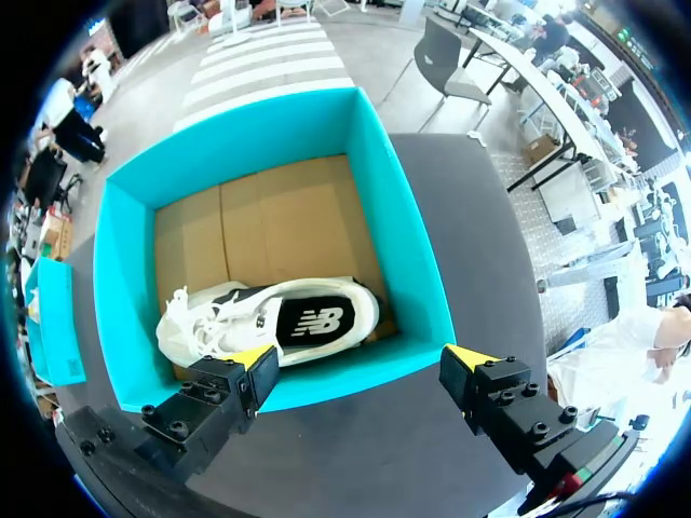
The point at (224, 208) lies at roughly 291 millimetres from the camera.
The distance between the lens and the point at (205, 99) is 1173 millimetres.
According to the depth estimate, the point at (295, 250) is 300 millimetres from the camera.
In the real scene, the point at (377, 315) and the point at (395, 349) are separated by 56 millimetres, point to point.
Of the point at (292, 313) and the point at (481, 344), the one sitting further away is the point at (481, 344).
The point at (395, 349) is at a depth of 224 millimetres.
